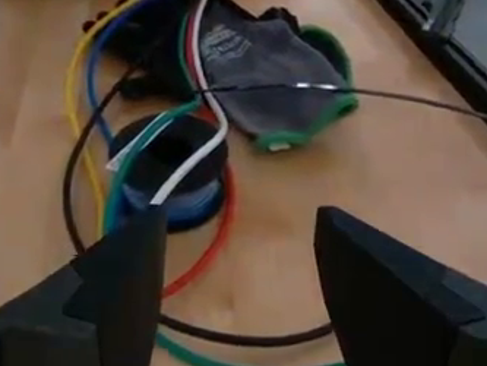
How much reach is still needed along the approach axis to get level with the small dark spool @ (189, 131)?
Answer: 6.9 in more.
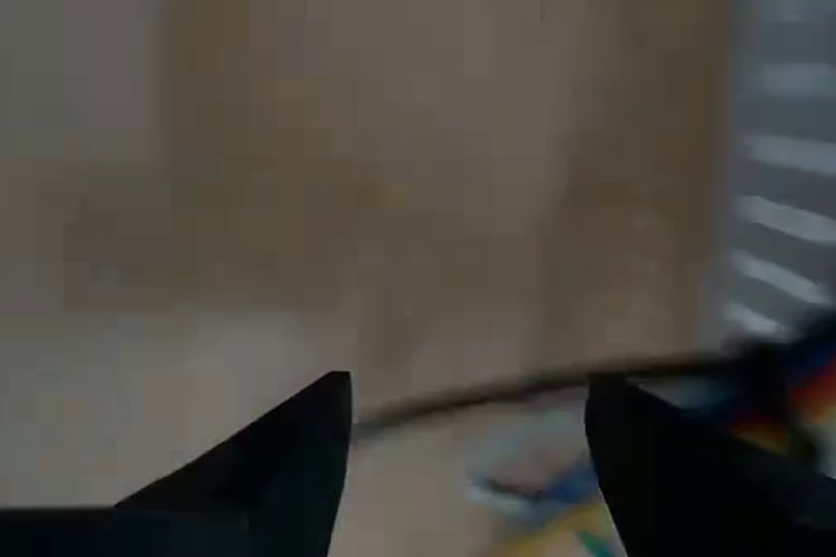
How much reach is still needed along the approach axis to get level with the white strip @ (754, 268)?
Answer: 2.8 in more.
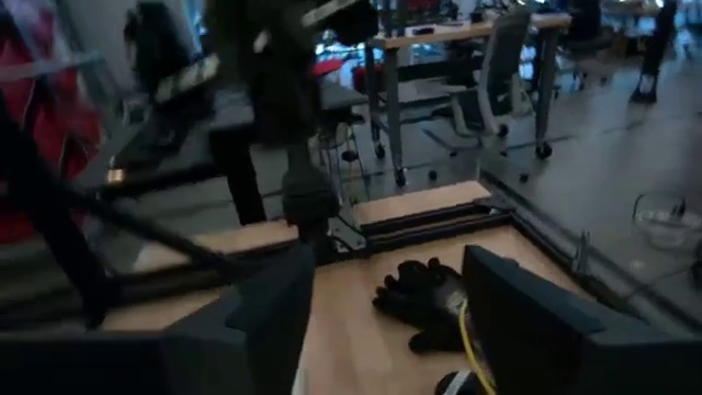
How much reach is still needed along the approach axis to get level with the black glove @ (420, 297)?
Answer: 12.8 in more.
